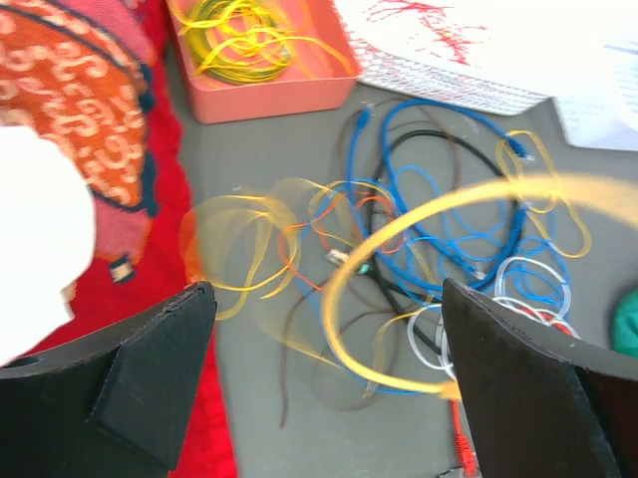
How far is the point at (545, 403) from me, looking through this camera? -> ~7.7 cm
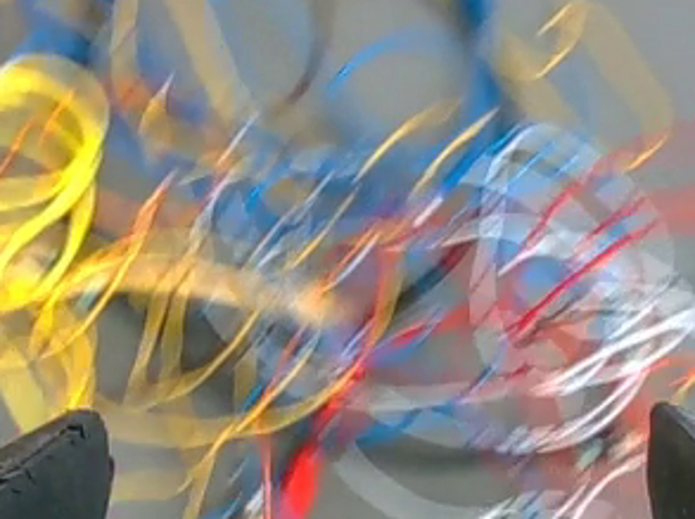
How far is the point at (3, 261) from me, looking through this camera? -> ~34.2 cm
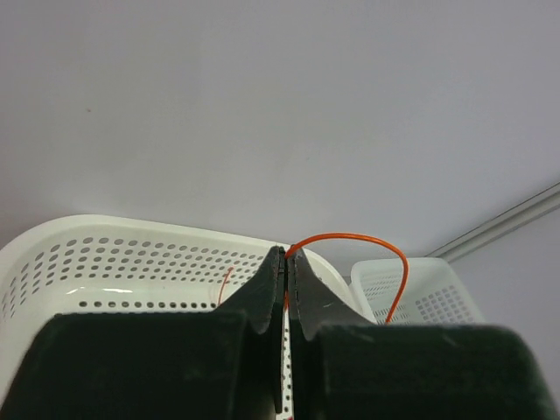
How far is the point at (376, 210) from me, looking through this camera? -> ~41.5 cm
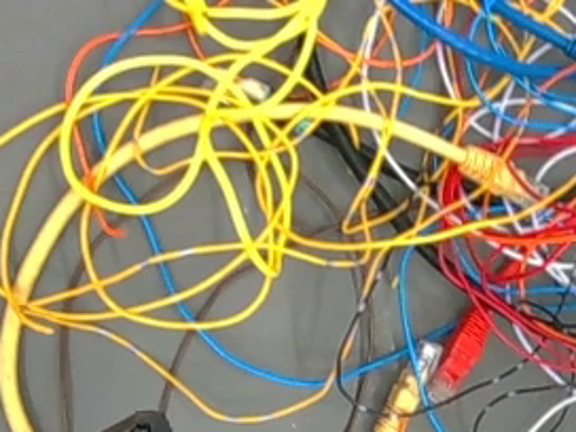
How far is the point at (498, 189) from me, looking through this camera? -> ~34.5 cm
